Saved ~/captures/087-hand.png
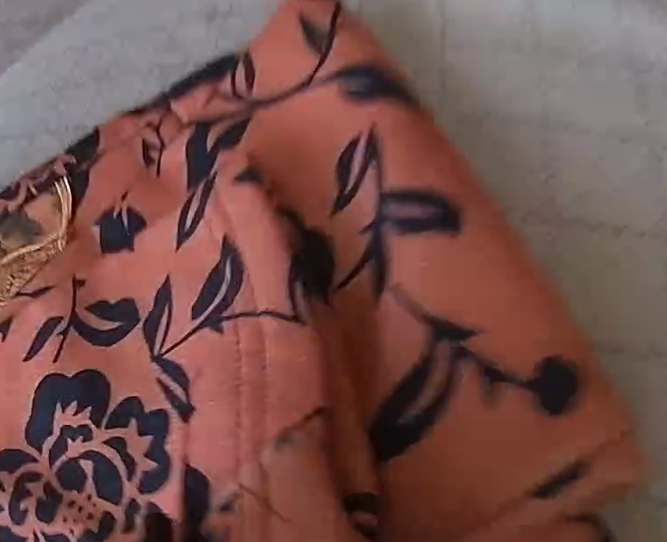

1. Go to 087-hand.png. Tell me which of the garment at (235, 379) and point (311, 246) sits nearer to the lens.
the garment at (235, 379)
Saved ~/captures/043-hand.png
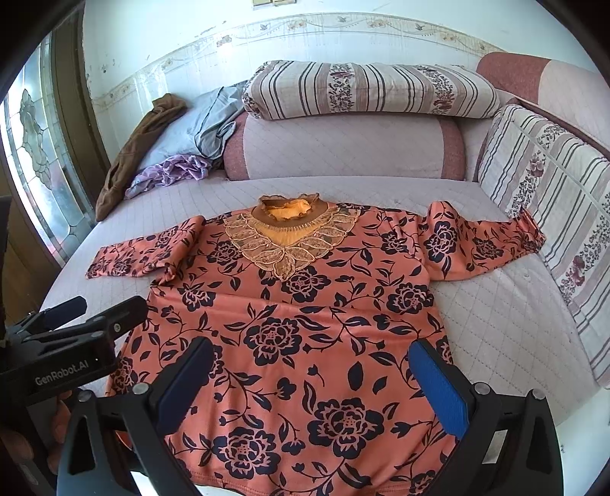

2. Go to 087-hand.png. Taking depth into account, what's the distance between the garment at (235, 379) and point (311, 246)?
3.8 cm
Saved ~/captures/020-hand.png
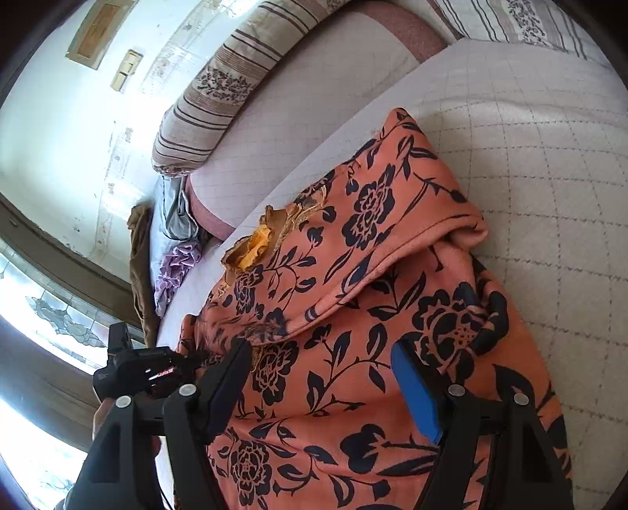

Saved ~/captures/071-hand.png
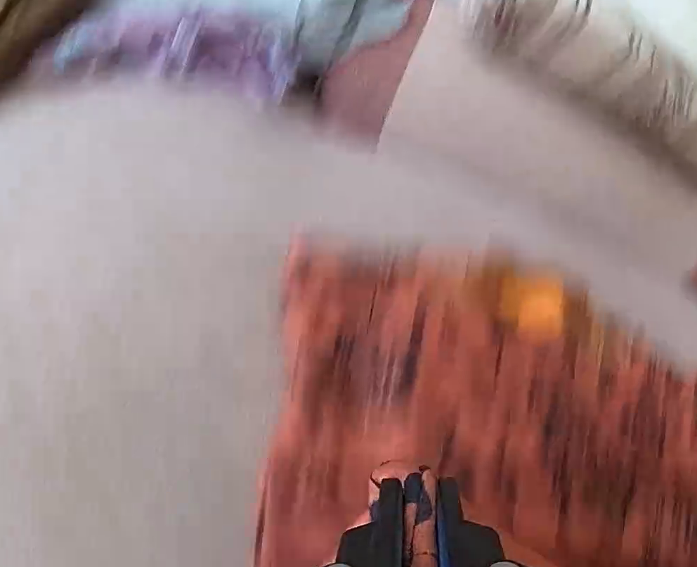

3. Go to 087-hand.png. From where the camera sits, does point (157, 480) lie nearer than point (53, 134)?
yes
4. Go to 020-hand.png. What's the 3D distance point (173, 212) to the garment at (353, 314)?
71.2 cm
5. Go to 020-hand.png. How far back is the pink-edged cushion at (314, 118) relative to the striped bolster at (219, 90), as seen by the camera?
10.2 cm
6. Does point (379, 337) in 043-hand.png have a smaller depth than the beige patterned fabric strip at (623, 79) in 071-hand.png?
yes
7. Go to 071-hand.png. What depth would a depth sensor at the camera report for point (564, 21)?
41.0 cm
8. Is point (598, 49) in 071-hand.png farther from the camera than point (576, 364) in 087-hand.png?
yes
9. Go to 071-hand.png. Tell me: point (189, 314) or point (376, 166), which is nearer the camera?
point (189, 314)
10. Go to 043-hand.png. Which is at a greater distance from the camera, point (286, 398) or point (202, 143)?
point (202, 143)
